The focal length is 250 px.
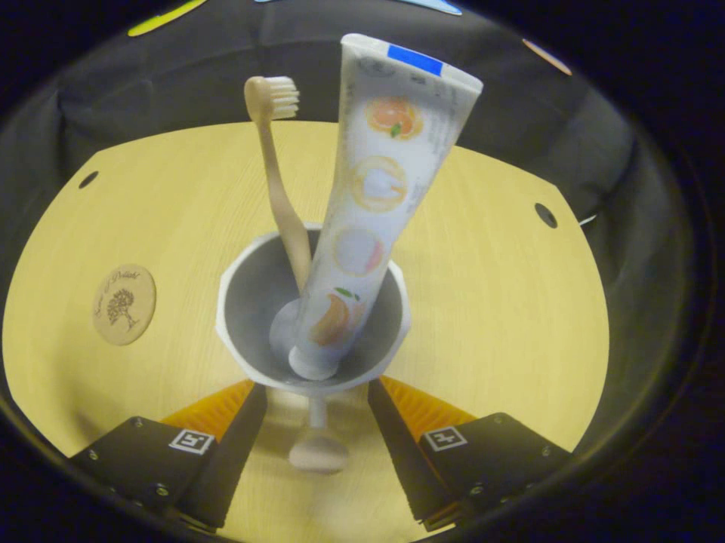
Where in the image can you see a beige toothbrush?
(277, 181)

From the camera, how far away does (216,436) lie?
5.9cm

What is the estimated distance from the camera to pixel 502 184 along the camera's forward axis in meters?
0.343

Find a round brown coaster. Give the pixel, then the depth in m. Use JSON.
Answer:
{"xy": [124, 304], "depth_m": 0.143}

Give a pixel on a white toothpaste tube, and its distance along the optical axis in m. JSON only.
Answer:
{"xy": [382, 181], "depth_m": 0.060}

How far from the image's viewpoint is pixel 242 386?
0.113 metres

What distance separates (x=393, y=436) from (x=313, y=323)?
75 millimetres

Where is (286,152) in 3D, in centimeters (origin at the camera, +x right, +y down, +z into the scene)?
(-9.7, -18.8, 28.6)

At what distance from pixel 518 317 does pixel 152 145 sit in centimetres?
65.0

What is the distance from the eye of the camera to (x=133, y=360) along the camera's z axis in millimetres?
127

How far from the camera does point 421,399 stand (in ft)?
0.359

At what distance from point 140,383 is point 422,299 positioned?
270 mm

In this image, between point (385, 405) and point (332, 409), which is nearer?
point (385, 405)

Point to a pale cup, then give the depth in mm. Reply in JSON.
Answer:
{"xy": [247, 302], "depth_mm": 109}

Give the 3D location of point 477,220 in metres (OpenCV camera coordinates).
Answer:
(0.149, -0.073, 0.279)

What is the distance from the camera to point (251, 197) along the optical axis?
0.769 feet

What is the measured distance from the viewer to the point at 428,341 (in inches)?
7.66

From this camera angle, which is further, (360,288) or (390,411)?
(390,411)

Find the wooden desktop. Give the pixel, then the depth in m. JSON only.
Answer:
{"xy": [500, 302], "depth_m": 0.227}

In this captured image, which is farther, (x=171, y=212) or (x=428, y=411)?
(x=171, y=212)

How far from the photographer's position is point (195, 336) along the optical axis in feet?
0.512

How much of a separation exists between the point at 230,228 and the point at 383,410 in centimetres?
22.2
